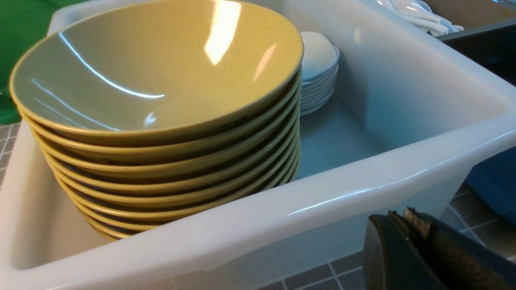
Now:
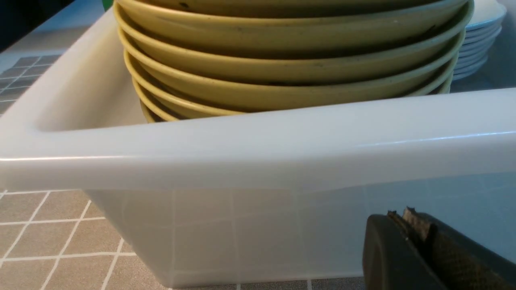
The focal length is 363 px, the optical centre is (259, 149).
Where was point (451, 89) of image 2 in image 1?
[313, 115]
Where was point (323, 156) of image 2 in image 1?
[217, 247]
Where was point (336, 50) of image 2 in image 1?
[215, 166]
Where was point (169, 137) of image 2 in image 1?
[118, 254]
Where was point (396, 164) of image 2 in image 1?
[259, 240]
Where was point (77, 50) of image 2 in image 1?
[8, 171]
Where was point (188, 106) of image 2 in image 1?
[121, 215]
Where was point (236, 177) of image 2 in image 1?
[168, 272]
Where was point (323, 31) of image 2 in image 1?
[204, 161]
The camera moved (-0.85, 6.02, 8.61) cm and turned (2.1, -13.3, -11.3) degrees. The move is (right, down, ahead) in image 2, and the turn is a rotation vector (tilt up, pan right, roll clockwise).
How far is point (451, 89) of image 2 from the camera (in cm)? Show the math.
In image 1: (313, 115)
Lens distortion: small
With the camera's turn undone = (313, 115) rotated by (-2.1, 13.3, 11.3) degrees = (408, 147)
Shift in y = 147 - 89 = 58 px
Pixels from centre = 147 - 149 = -2 px
Depth = (focal length * move down - pixels from centre * move ahead) / shift = (363 * 6.02 - (-2) * 8.61) / 58 = (2185.26 - (-17.22)) / 58 = 2202.48 / 58 = 38.0 cm
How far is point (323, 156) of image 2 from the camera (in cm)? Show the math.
In image 1: (217, 247)
Lens distortion: small
With the camera's turn undone = (217, 247) rotated by (-2.1, 13.3, 11.3) degrees = (281, 259)
Shift in y = 259 - 156 = 103 px
Pixels from centre = 259 - 149 = 110 px
Depth = (focal length * move down - pixels from centre * move ahead) / shift = (363 * 6.02 - 110 * 8.61) / 103 = (2185.26 - 947.1) / 103 = 1238.16 / 103 = 12.0 cm
